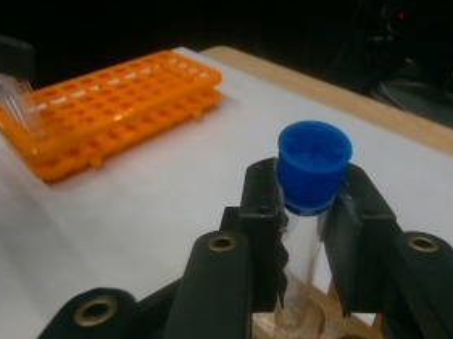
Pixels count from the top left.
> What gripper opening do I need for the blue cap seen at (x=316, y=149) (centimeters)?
1.5 cm
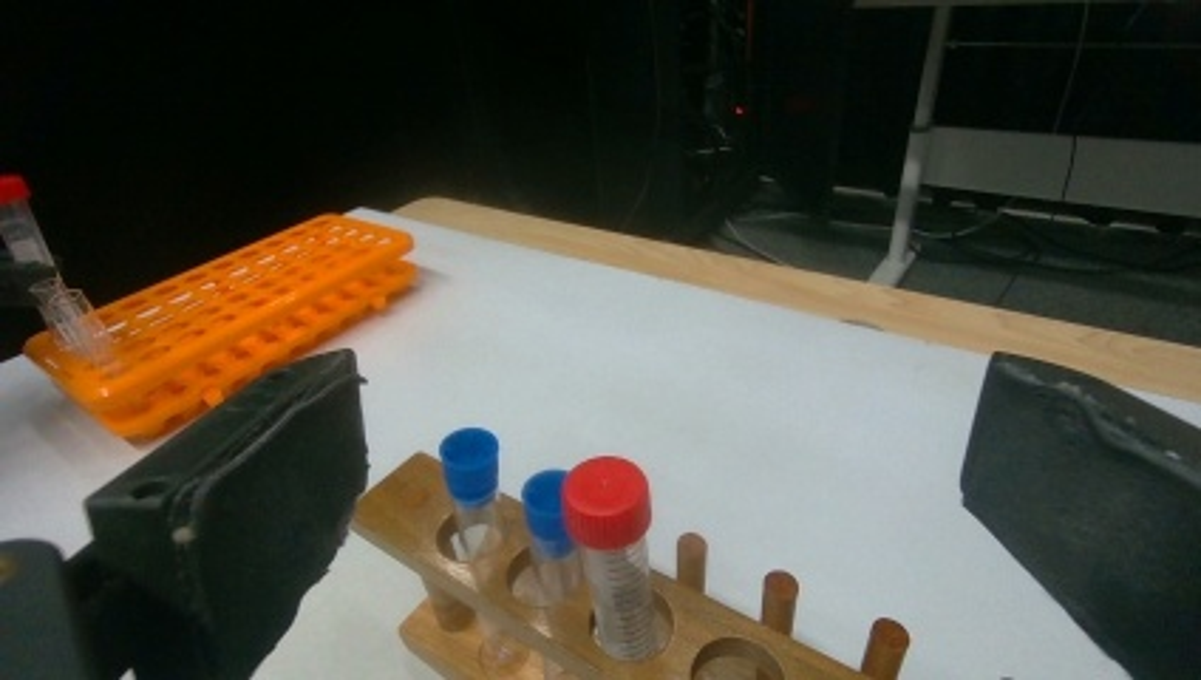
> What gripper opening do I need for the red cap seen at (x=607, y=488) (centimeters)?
1.9 cm
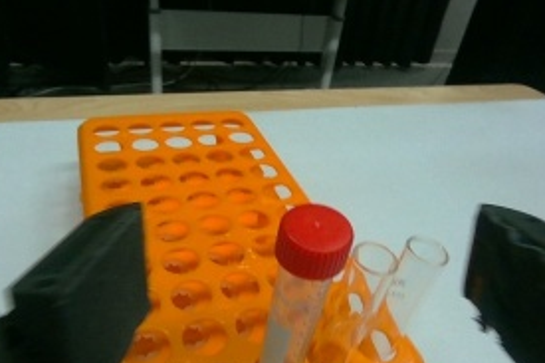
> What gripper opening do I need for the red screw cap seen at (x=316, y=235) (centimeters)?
2.1 cm
